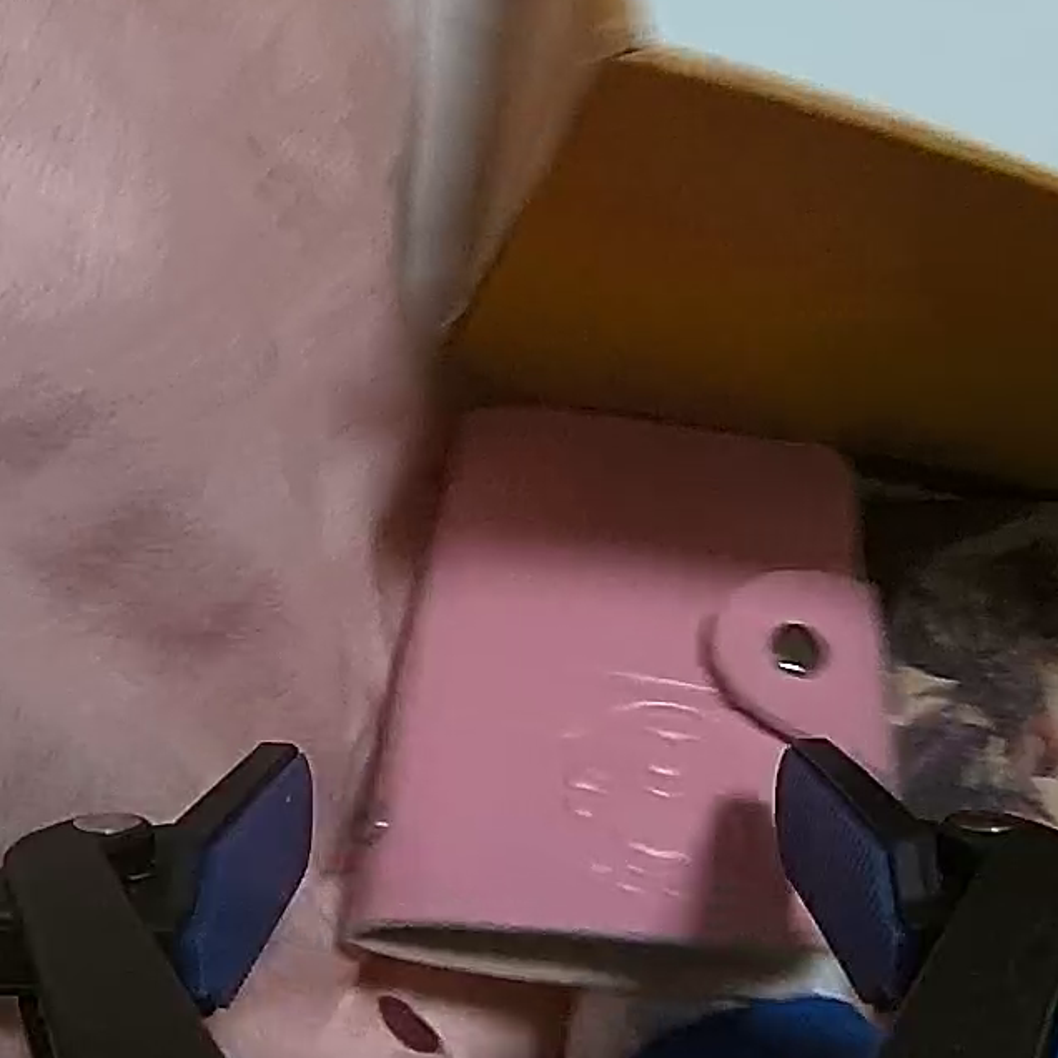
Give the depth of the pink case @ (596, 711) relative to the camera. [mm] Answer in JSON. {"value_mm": 190}
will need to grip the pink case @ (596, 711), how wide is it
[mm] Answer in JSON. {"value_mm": 78}
